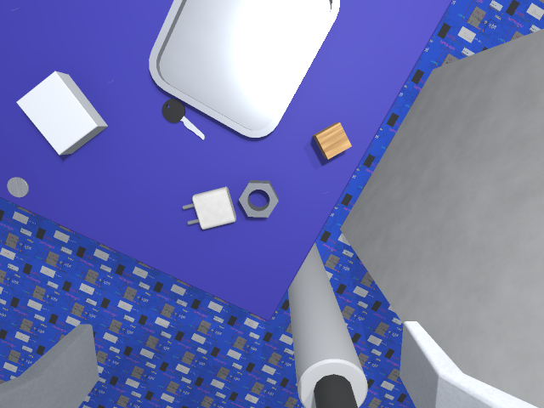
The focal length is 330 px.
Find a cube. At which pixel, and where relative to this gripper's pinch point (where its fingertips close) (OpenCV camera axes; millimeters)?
[332,140], offset (72, -119, 228)

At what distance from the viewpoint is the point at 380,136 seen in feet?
4.11

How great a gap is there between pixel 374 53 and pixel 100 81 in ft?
0.97

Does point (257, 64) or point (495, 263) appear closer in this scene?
point (257, 64)

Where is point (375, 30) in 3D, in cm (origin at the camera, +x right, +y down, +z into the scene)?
(10.9, -18.3, 35.0)

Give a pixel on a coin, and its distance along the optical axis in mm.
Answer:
[18, 187], 386 mm

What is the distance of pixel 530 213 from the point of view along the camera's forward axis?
0.52 m

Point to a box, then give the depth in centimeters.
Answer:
(62,113), 34.6 centimeters

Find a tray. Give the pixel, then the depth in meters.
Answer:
[240, 56], 0.353 meters

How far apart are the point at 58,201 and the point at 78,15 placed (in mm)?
204

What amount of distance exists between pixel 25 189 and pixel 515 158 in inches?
30.23

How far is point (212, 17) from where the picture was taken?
34.5cm

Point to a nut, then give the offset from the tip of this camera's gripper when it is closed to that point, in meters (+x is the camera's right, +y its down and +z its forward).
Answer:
[258, 210], offset (-0.006, -0.046, 0.256)

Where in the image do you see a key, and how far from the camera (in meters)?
(178,115), 0.366 meters

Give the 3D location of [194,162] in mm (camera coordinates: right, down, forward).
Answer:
(-89, -47, 381)

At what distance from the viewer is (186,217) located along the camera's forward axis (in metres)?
0.40

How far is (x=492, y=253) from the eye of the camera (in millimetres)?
556

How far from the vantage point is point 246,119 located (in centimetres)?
36.8

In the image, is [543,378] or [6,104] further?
[543,378]

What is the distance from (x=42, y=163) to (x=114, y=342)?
131.9 cm

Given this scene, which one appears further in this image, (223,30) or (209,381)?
(209,381)

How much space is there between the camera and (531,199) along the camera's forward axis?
21.03 inches

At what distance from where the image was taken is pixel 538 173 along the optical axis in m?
0.55
